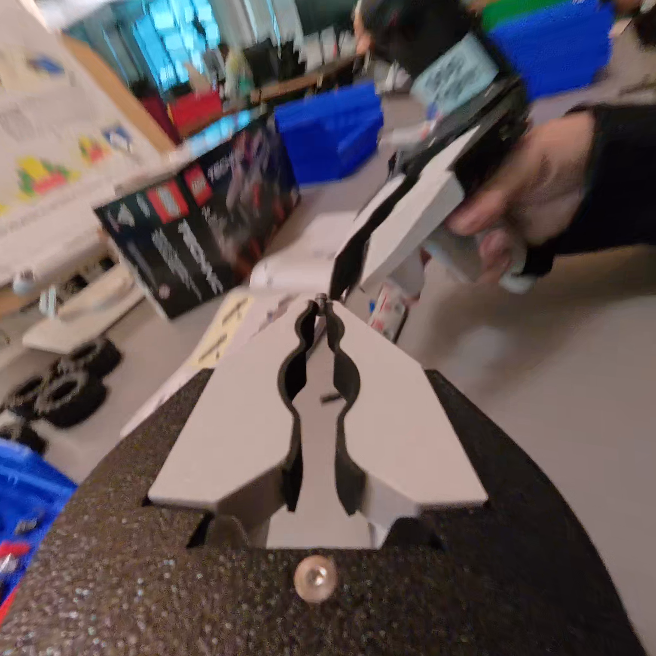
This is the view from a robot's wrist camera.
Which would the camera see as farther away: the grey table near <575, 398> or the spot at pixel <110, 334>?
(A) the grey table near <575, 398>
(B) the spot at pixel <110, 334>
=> B
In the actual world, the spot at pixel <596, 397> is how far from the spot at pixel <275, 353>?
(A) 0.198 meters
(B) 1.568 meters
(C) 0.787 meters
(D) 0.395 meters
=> A
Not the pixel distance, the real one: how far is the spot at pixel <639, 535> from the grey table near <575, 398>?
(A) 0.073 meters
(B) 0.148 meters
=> A
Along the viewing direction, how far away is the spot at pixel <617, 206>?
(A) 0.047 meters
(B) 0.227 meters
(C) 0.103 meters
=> B
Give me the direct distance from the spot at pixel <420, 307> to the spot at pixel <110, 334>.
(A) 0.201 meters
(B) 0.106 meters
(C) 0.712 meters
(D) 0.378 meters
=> D
